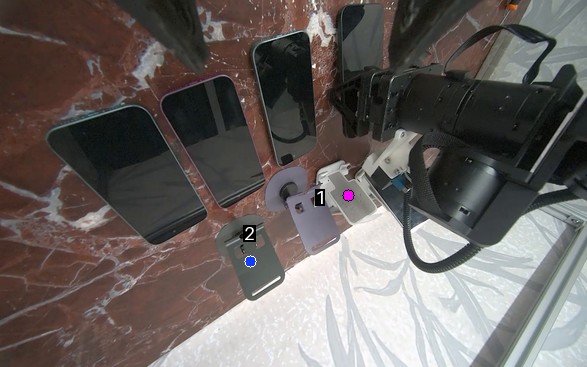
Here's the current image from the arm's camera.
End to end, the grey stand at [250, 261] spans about 0.112m.
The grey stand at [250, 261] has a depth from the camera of 0.288m.
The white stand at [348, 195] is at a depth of 0.361m.
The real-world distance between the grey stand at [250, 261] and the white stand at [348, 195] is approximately 0.189m.
